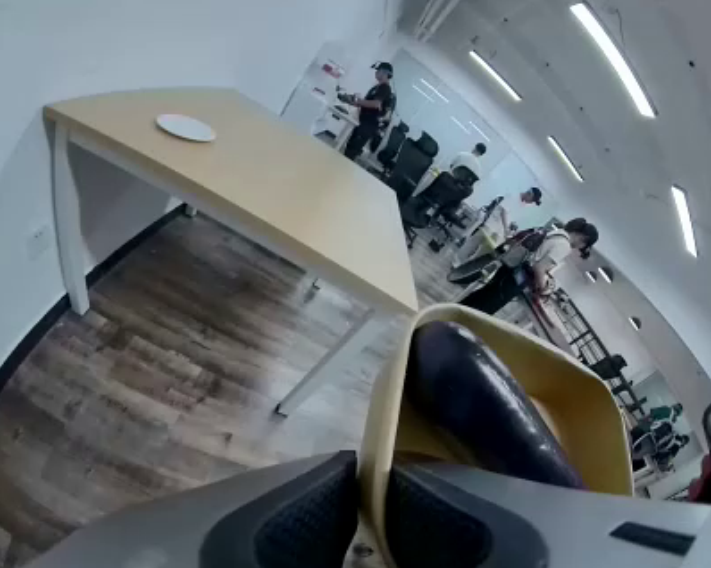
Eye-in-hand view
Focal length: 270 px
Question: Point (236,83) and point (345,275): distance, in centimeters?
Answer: 126.1 centimeters

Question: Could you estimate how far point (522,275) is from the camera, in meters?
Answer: 1.786 meters

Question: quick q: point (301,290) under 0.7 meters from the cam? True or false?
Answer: false

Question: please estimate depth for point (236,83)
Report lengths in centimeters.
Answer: 113.0 centimeters

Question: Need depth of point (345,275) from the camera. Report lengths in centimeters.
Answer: 55.5 centimeters

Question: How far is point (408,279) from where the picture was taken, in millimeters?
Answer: 701 millimeters

